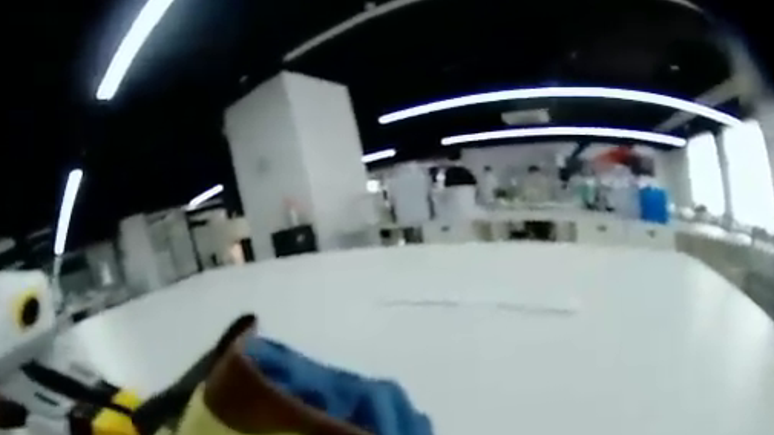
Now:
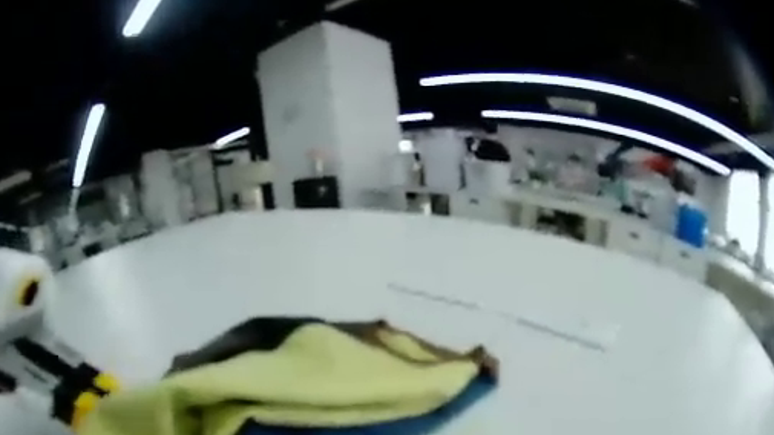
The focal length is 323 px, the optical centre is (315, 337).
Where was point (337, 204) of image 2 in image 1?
[316, 248]
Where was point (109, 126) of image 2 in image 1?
[88, 190]
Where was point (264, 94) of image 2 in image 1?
[234, 150]
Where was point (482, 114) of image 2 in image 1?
[442, 142]
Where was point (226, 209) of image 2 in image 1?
[205, 268]
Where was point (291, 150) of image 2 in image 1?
[266, 203]
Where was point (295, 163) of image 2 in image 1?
[270, 215]
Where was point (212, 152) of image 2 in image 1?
[187, 214]
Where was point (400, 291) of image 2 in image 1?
[389, 303]
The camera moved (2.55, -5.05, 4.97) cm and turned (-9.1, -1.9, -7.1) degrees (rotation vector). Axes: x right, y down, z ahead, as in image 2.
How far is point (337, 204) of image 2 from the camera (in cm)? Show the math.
In image 1: (316, 248)
Lens distortion: too large to triangulate
Depth by eye ≈ 259.3 cm
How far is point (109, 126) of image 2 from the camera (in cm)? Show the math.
In image 1: (88, 190)
Lens distortion: too large to triangulate
Depth by eye ≈ 340.5 cm
